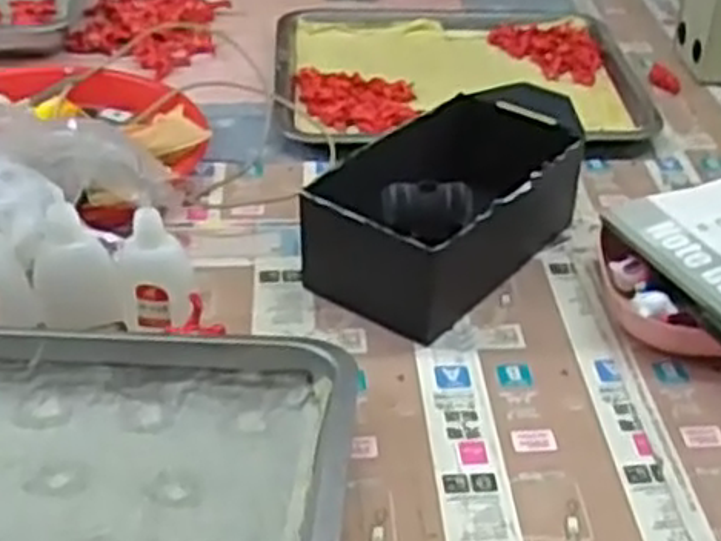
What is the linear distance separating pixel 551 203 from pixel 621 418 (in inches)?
7.05

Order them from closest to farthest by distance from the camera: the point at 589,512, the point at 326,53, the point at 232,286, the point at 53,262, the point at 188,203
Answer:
the point at 589,512, the point at 53,262, the point at 232,286, the point at 188,203, the point at 326,53

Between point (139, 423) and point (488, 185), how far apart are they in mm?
299

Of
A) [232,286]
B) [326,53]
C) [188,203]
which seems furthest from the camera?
[326,53]

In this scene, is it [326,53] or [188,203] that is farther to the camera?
[326,53]

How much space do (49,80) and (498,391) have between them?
455 mm

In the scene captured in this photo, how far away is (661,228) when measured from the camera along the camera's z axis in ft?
2.04

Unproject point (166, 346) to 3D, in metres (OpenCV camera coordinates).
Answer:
(-0.103, 0.041, 0.547)

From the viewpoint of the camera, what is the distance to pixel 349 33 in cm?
93.6

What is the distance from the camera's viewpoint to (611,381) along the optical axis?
0.56m

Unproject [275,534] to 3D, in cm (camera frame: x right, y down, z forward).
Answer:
(-3.8, 12.0, 45.6)

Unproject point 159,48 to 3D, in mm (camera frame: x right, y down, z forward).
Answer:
(-172, -190, 897)

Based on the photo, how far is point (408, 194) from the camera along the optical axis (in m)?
0.55

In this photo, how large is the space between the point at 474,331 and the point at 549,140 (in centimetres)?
15.6

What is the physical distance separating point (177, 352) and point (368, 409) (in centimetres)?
10.7

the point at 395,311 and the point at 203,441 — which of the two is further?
the point at 395,311

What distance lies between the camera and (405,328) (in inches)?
23.37

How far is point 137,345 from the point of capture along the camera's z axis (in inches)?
21.47

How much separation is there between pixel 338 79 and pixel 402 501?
454mm

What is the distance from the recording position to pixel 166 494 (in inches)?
19.13

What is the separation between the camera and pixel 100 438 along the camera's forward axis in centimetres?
52.2

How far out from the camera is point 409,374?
569mm

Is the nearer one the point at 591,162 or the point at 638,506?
the point at 638,506
